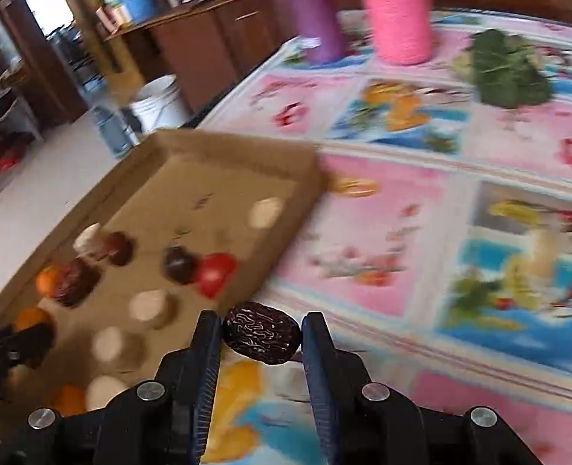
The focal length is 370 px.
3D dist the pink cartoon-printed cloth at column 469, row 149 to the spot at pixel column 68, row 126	3.780 meters
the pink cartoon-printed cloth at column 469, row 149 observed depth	0.267 meters
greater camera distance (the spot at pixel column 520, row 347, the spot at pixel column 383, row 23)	The spot at pixel column 383, row 23
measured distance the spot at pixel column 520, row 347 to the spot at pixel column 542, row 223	0.093 meters
